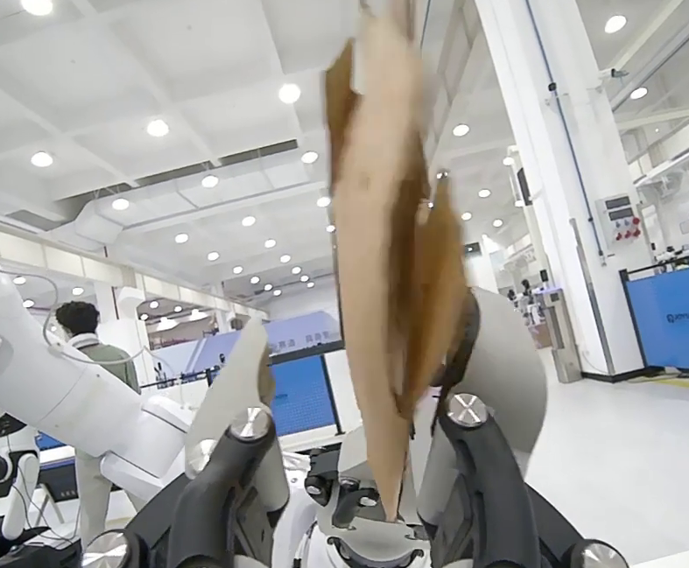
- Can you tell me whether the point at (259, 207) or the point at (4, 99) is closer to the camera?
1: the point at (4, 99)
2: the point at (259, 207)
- 1
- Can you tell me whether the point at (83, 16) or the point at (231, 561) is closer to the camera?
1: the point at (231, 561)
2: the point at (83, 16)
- 1
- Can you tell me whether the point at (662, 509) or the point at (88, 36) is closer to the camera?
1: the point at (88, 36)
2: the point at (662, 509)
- 2
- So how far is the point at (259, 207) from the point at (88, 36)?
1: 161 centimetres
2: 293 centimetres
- 2
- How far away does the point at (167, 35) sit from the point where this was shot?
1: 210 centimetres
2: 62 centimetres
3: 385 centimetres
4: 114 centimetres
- 3
